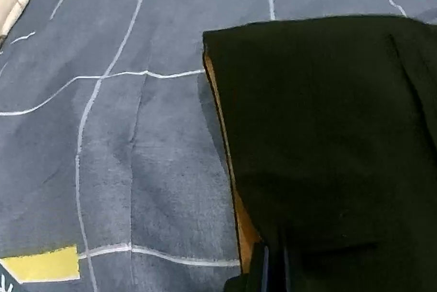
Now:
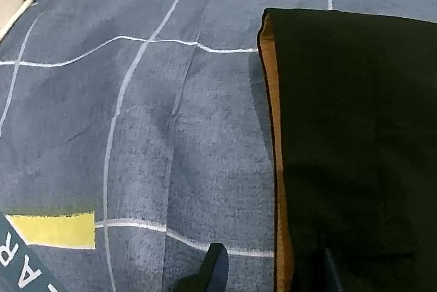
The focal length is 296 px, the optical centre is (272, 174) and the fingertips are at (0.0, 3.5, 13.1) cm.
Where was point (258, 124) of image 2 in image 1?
[212, 140]
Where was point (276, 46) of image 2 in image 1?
[214, 67]
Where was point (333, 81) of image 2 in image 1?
[271, 91]
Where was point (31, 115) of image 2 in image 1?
[9, 163]
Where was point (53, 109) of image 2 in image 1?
[27, 155]
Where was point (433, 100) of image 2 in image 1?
[375, 92]
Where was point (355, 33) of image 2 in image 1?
[291, 41]
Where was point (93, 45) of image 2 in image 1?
[55, 88]
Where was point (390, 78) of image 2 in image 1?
[328, 78]
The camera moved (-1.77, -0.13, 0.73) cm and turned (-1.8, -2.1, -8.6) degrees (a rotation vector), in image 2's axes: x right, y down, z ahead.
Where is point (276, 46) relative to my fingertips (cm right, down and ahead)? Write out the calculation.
Match in image 1: (214, 67)
Lens distortion: too large to triangulate
Depth ≈ 14.0 cm
Right of the camera ≈ 0.2 cm
Down from the camera ≈ -6.5 cm
Offset = (right, down, depth) − fingertips = (0.2, -6.5, 14.0) − (0.0, 3.5, 13.1) = (0.2, -10.0, 0.9) cm
Between the fingers? no
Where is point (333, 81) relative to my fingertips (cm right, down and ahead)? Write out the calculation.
Match in image 1: (271, 91)
Lens distortion: small
With the camera's turn undone = (271, 91) rotated by (1.8, 2.1, 8.6) degrees = (295, 82)
Shift in x = 295 − 333 = -38 px
Pixels from centre = 295 − 272 = 23 px
Depth = (focal length × move right − pixels from centre × move ahead) / shift = (296 × (-1.77) − 23 × 0.73) / (-38) = (-523.92 − 16.79) / (-38) = -540.71 / (-38) = 14.2 cm
Right of the camera ≈ 3.1 cm
Down from the camera ≈ -4.7 cm
Offset = (right, down, depth) − fingertips = (3.1, -4.7, 14.2) − (0.0, 3.5, 13.1) = (3.1, -8.2, 1.1) cm
Between the fingers? no
